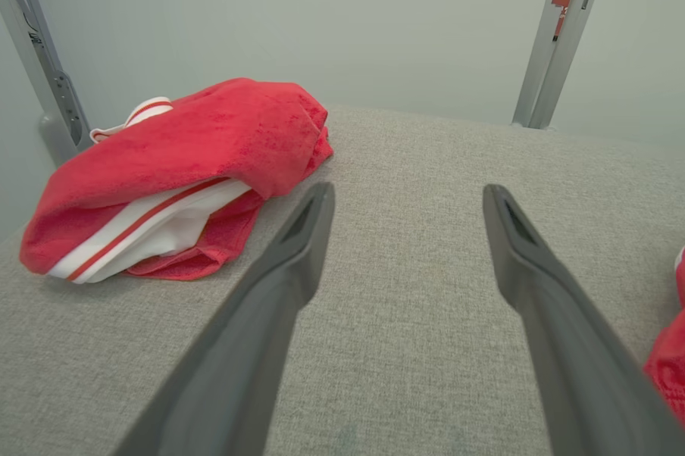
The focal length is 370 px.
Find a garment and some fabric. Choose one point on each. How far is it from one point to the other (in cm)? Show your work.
Garment: pixel (152, 200), depth ≈ 19.9 cm
Fabric: pixel (45, 357), depth ≈ 17.8 cm
Offset in the image plane ≈ 9.1 cm
Depth offset = 19.9 − 17.8 = 2.1 cm
Distance = √(offset in the image plane² + depth offset²) = √(9.1² + 2.1²) = 9.3 cm
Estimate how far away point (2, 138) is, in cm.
52.9
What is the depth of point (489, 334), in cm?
20.4
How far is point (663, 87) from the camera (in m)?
0.68
